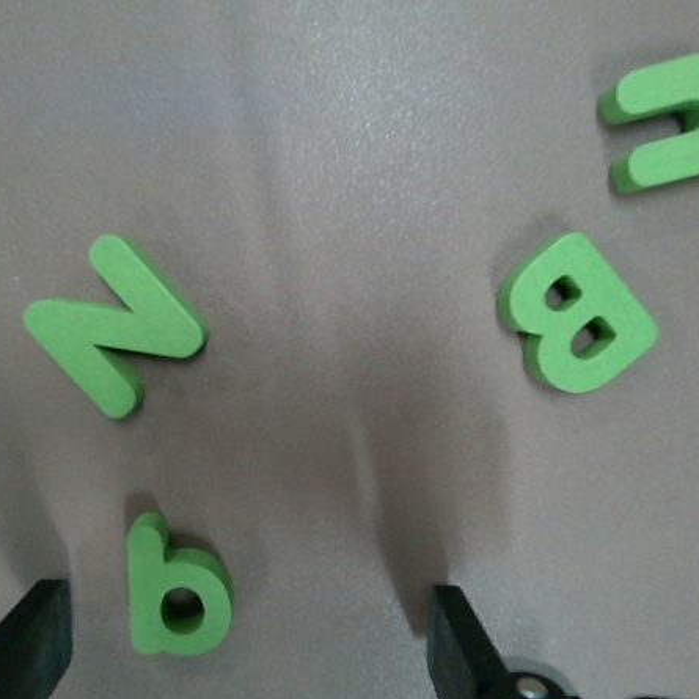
The in-plane displacement between the gripper axis and the green letter at 600,305 amounts to 3.0 inches right and 3.2 inches up.
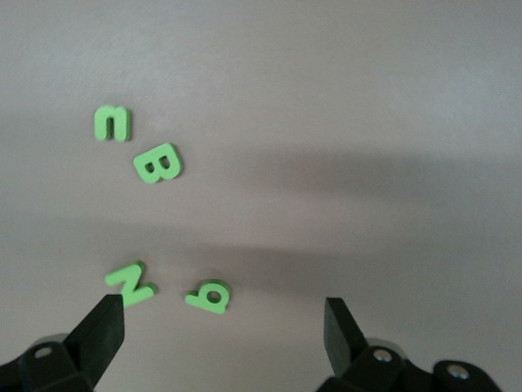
The in-plane displacement between the gripper axis and the green letter at 160,162 amounts to 2.1 inches left and 2.8 inches up.
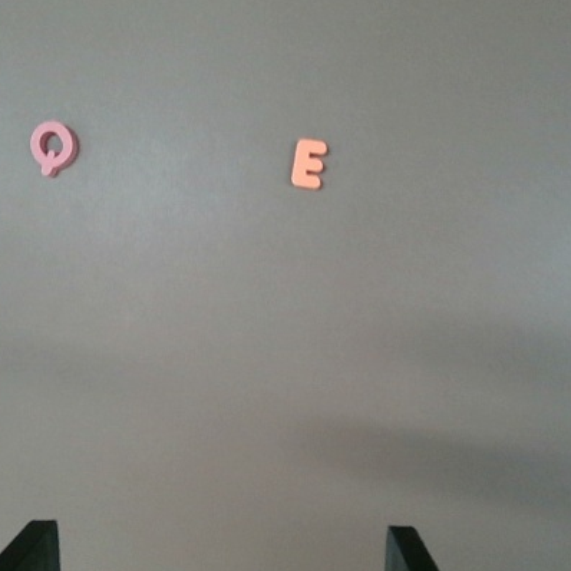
The in-plane displacement between the gripper axis and the orange letter at 306,167 amounts to 1.7 inches right and 6.5 inches up.
